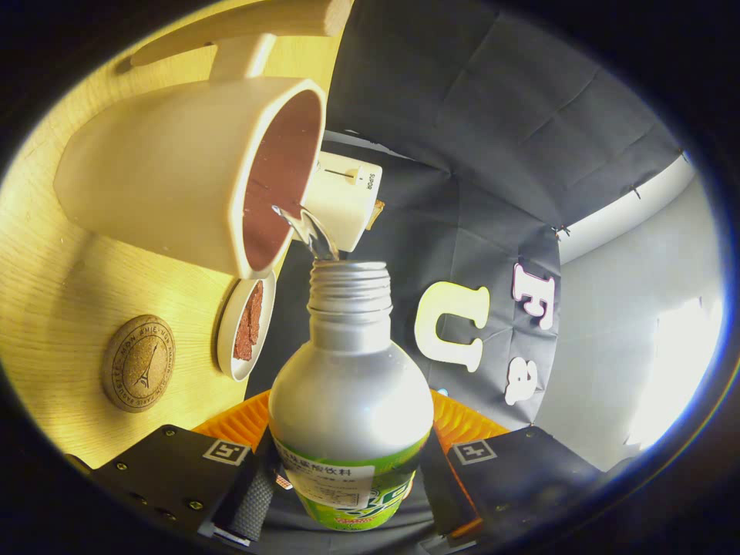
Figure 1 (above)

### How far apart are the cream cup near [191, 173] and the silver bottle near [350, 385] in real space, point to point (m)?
0.083 metres

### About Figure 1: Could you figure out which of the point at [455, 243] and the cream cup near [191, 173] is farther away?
The point at [455, 243]

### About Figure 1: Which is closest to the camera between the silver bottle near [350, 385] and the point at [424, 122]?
The silver bottle near [350, 385]

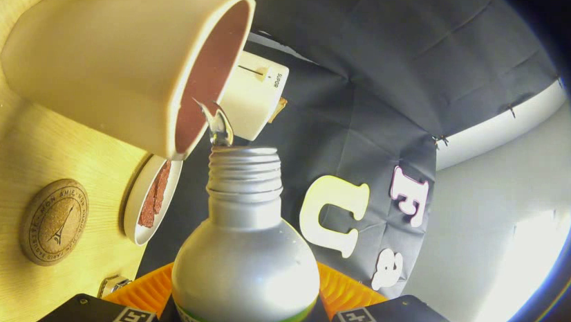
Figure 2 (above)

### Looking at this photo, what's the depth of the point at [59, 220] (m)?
0.105 metres

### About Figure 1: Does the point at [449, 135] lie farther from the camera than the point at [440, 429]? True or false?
True

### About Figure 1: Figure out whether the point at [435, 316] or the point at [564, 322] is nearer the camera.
The point at [435, 316]

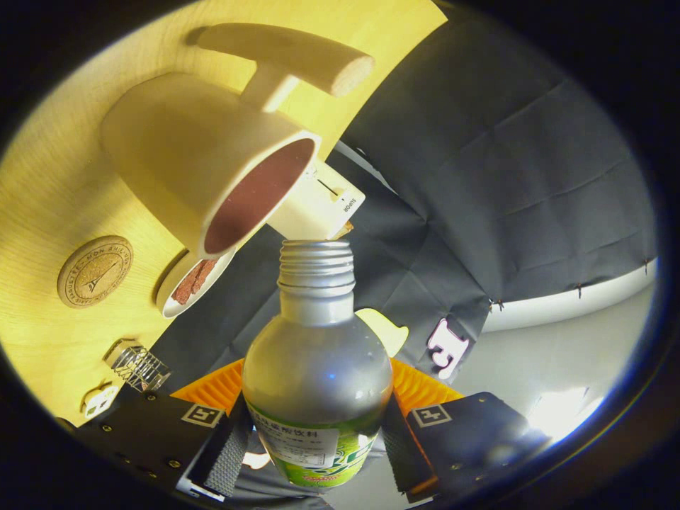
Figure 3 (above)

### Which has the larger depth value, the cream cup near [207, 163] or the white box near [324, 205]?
The white box

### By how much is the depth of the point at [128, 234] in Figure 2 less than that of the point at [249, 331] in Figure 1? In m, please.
0.098 metres

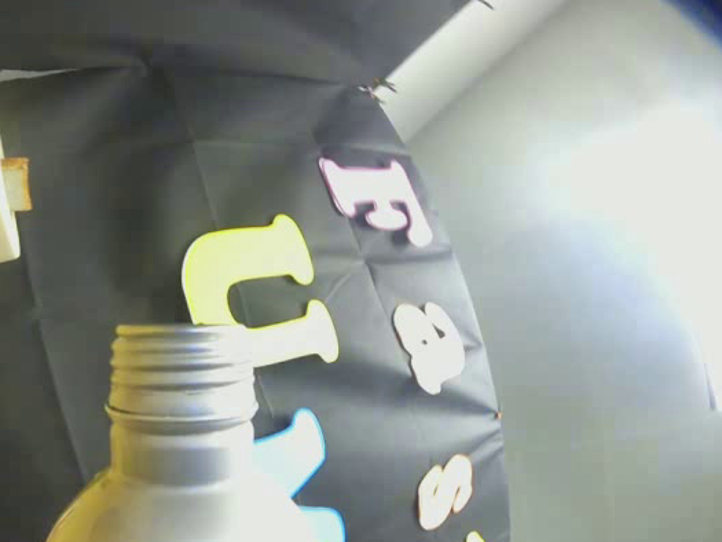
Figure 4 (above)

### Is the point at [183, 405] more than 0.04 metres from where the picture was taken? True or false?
True

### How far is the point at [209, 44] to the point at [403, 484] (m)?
1.304 metres

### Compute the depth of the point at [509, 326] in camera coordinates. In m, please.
2.266 metres

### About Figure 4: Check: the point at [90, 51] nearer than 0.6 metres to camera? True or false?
False

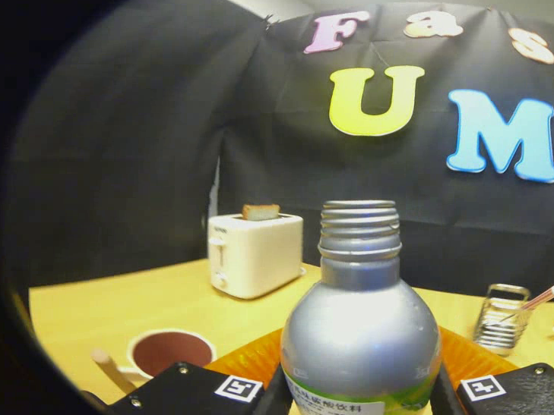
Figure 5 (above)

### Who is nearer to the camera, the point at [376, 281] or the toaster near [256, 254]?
The point at [376, 281]

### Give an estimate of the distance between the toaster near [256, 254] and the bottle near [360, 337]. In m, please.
0.413 metres

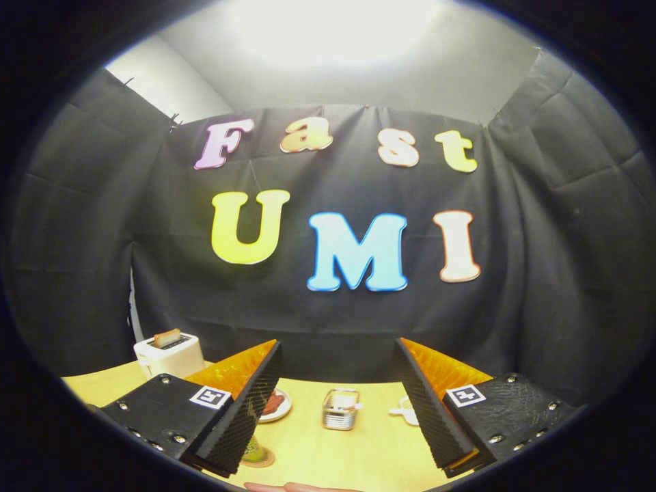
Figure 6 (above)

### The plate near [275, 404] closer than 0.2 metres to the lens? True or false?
False

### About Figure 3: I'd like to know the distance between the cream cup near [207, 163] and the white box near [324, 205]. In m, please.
0.353 metres

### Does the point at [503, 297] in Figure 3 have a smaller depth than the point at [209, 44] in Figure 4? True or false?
False

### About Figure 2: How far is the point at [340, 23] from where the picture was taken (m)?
0.774 metres

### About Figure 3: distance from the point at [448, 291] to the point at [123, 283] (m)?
1.252 metres

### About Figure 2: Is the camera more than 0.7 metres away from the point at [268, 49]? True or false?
True

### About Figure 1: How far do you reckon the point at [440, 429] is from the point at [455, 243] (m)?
0.901 metres

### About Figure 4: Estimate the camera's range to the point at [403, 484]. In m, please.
0.893 metres

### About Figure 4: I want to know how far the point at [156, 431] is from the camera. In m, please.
0.068 metres

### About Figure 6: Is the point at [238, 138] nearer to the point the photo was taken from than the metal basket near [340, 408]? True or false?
False

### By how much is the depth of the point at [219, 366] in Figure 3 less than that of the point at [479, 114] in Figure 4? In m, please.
2.204 metres

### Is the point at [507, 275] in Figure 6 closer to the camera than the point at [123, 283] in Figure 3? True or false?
False

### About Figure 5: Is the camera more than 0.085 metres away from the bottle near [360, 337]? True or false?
False

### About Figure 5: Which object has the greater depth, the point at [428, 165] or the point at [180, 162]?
The point at [180, 162]

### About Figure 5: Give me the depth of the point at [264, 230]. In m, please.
0.486 metres

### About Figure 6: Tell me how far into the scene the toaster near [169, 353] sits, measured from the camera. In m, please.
0.401 metres

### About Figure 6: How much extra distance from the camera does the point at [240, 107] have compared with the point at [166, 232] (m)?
0.918 metres

